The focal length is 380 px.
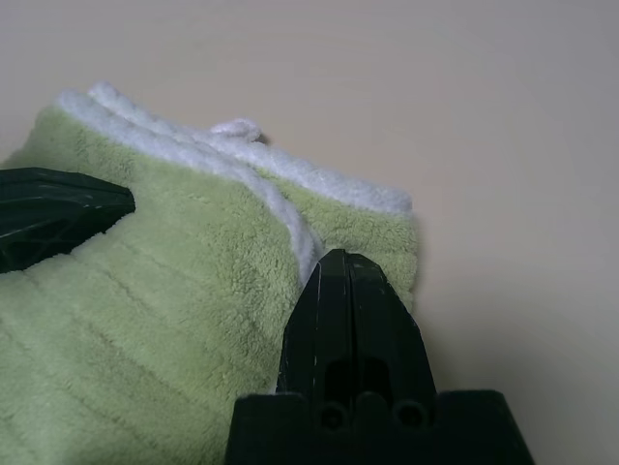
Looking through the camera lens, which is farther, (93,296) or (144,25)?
(144,25)

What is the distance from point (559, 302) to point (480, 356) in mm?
34

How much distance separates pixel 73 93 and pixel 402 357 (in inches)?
6.45

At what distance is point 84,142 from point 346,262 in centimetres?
11.2

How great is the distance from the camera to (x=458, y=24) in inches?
8.50

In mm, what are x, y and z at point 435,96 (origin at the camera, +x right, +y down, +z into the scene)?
(63, -67, 183)

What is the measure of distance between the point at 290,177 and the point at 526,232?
0.289 ft

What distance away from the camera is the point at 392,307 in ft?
0.298

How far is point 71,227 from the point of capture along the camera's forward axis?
12.0 cm

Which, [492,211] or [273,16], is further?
[273,16]

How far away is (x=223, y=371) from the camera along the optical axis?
0.101 meters

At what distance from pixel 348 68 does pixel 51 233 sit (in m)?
0.157

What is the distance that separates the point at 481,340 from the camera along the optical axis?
119mm

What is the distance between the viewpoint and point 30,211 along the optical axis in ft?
0.374

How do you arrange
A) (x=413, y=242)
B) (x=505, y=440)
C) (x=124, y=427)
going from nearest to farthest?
1. (x=505, y=440)
2. (x=124, y=427)
3. (x=413, y=242)

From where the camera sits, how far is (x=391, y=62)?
200 millimetres

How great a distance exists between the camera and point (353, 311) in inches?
3.58

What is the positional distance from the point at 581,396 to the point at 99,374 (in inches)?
5.27

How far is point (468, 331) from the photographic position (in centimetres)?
12.0

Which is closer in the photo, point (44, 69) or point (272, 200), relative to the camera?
point (272, 200)

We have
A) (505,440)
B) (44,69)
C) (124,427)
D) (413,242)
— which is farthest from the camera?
(44,69)

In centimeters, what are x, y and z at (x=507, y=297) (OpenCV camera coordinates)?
(6.7, 2.1, 12.5)

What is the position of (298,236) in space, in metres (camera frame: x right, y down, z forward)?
(-0.002, 0.001, 0.122)
